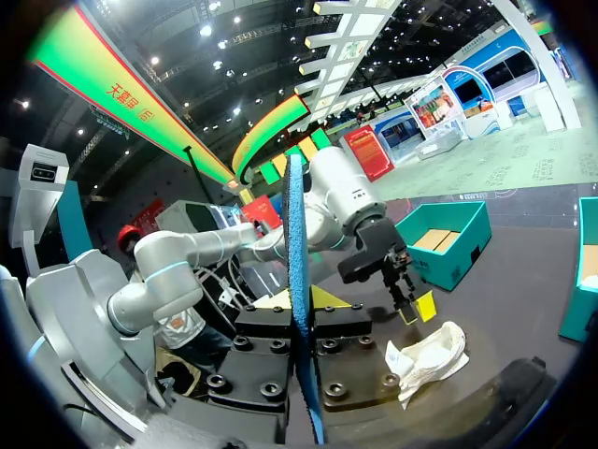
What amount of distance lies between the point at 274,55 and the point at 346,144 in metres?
4.435

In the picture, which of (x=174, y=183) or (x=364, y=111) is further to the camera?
(x=364, y=111)

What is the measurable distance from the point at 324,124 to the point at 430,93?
4979 mm

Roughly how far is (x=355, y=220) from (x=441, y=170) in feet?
15.983

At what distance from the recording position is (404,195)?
13.549 feet

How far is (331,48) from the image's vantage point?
514.4 centimetres

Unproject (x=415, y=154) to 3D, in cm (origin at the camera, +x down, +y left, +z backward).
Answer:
(-226.9, -421.4, -636.1)

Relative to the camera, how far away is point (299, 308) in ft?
0.277

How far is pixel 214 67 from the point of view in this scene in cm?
424.5

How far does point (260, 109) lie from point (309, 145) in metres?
2.534

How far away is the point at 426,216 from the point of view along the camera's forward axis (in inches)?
31.86

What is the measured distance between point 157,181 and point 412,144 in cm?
1045.6

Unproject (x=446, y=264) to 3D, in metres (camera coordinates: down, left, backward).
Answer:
(0.133, -0.388, -0.424)

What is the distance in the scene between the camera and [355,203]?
0.333 meters

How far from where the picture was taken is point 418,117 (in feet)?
19.998

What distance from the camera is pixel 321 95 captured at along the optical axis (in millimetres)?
7404

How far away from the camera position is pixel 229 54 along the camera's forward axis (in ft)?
13.343

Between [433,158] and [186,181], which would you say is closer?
[433,158]

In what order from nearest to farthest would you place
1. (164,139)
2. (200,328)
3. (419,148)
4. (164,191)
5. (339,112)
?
(200,328) < (164,139) < (419,148) < (164,191) < (339,112)

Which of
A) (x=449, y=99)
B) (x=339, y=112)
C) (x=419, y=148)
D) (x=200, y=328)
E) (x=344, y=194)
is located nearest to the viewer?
(x=344, y=194)

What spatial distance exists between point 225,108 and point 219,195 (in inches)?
141.92

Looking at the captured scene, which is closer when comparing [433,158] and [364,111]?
[433,158]

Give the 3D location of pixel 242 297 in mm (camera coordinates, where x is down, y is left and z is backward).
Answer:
(995, 731, -2165)
